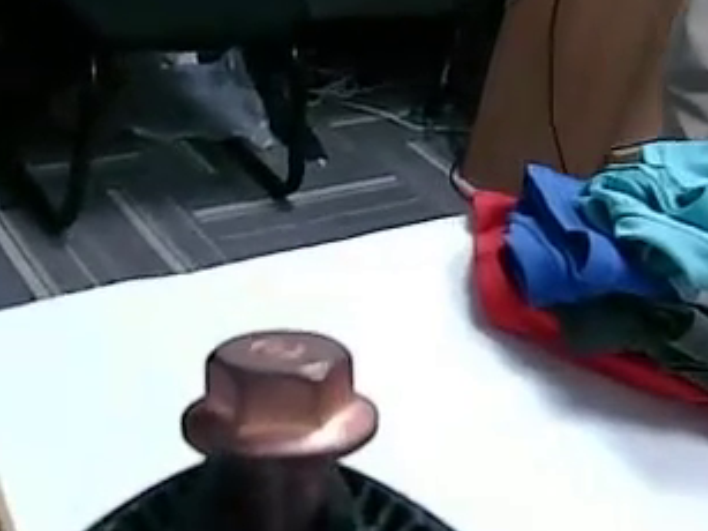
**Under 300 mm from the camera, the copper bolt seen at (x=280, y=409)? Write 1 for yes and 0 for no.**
1

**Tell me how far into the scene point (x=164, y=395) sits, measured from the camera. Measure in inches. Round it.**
Maybe 18 in.

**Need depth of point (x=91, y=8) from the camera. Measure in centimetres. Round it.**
Roughly 167 cm.

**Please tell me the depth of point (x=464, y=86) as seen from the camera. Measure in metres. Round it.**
Point (x=464, y=86) sits about 2.52 m away.

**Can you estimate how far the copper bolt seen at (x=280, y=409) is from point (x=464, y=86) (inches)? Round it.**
~97 in

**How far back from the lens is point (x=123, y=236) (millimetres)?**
Maybe 1847 mm.

